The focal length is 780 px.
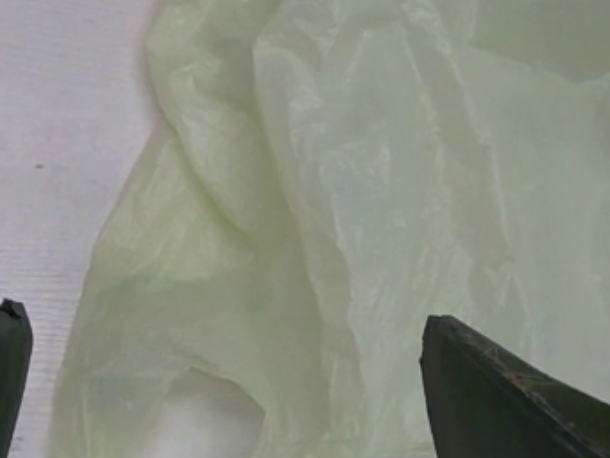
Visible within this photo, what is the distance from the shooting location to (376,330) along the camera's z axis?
294 mm

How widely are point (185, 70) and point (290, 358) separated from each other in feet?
0.489

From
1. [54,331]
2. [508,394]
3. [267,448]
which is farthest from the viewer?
[54,331]

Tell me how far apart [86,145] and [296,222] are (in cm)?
13.6

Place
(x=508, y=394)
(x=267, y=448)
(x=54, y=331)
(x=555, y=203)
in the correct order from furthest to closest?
(x=555, y=203), (x=54, y=331), (x=267, y=448), (x=508, y=394)

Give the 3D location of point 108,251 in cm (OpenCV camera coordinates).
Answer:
(-9.6, 1.1, 36.9)

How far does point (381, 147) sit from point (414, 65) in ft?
0.143

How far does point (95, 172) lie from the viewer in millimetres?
381

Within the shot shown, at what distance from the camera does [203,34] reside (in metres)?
0.379

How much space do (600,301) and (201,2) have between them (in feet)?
0.806

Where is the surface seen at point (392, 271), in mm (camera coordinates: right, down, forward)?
(33, 16, 303)

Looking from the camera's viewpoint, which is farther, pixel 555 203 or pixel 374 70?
pixel 555 203

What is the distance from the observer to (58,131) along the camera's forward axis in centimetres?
37.9

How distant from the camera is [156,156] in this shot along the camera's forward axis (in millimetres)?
382

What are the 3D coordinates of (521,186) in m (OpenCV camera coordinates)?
(0.106, -0.021, 0.391)

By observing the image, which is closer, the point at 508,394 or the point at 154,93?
the point at 508,394

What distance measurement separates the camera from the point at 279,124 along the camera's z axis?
310 mm

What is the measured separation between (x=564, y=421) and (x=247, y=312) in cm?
27.6

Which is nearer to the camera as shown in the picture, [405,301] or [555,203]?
[405,301]

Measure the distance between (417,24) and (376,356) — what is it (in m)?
0.143

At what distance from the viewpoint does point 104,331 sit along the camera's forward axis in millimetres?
341

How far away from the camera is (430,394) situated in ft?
0.476

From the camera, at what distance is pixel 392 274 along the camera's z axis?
0.303 metres
